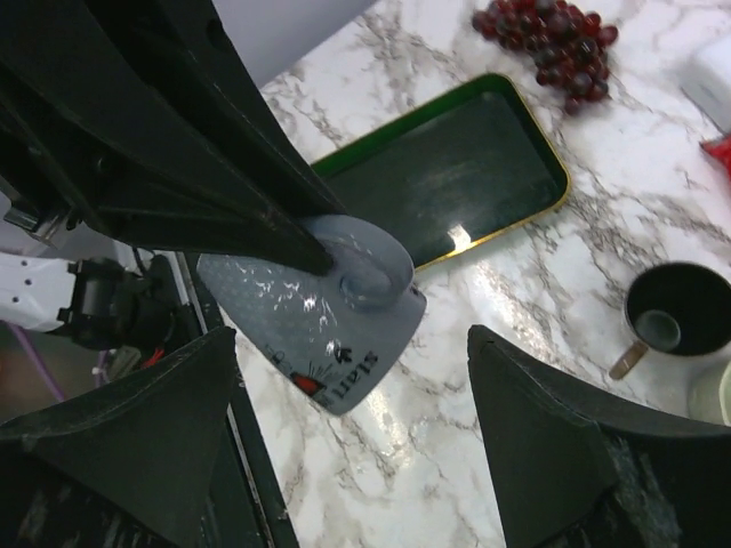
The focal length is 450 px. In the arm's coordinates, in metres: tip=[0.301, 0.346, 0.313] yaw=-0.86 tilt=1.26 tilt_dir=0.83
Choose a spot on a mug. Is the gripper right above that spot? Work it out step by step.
Mug: at (334, 330)
Going straight down, the gripper lands at: (374, 349)
Error right in the image: about -0.015 m
Error up in the image: about 0.007 m
Image right, in the arm's axes = (cos(yaw), sin(yaw)) = (cos(-0.86), sin(-0.86)) = (0.652, -0.758)
Image up, in the arm's axes = (-sin(yaw), cos(yaw)) = (0.758, 0.652)
Move = error right * image right + error up * image up = -0.015 * (0.652, -0.758) + 0.007 * (0.758, 0.652) = (-0.004, 0.016) m
Goal = tip + move = (0.301, 0.346) + (-0.004, 0.016) = (0.297, 0.362) m
Length of the move = sqrt((-0.004)^2 + 0.016^2) = 0.016 m
Lined up (within 0.02 m)? 0.016 < 0.02, so yes
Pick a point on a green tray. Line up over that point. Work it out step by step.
Green tray: at (465, 168)
Going straight down, the gripper lands at: (374, 349)
Error right in the image: about 0.016 m
Error up in the image: about 0.244 m
Image right, in the arm's axes = (cos(yaw), sin(yaw)) = (cos(-0.86), sin(-0.86)) = (0.652, -0.758)
Image up, in the arm's axes = (-sin(yaw), cos(yaw)) = (0.758, 0.652)
Move = error right * image right + error up * image up = 0.016 * (0.652, -0.758) + 0.244 * (0.758, 0.652) = (0.195, 0.147) m
Goal = tip + move = (0.301, 0.346) + (0.195, 0.147) = (0.496, 0.493) m
Length of the move = sqrt(0.195^2 + 0.147^2) = 0.244 m
Lined up already (within 0.02 m)? 0.244 >= 0.02, so no
